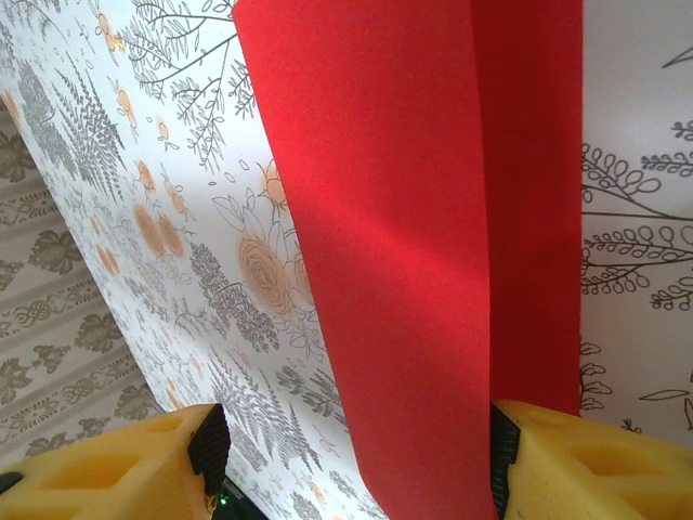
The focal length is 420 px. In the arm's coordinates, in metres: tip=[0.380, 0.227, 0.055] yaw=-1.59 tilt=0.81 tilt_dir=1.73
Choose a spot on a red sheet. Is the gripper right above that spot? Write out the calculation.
Red sheet: at (434, 190)
Going straight down, the gripper lands at: (428, 358)
Offset right in the image ~ -0.003 m
Offset up in the image ~ 0.046 m
Image right, in the arm's axes = (cos(yaw), sin(yaw)) = (cos(-1.59), sin(-1.59)) = (-0.019, -1.000)
Image up, in the arm's axes = (-sin(yaw), cos(yaw)) = (1.000, -0.019)
Move = offset right * image right + offset up * image up = -0.003 * (-0.019, -1.000) + 0.046 * (1.000, -0.019) = (0.046, 0.002) m
Goal = tip + move = (0.380, 0.227) + (0.046, 0.002) = (0.426, 0.229) m
Length of the move = sqrt(0.046**2 + 0.002**2) = 0.046 m
Lined up (within 0.02 m)? 0.046 >= 0.02, so no
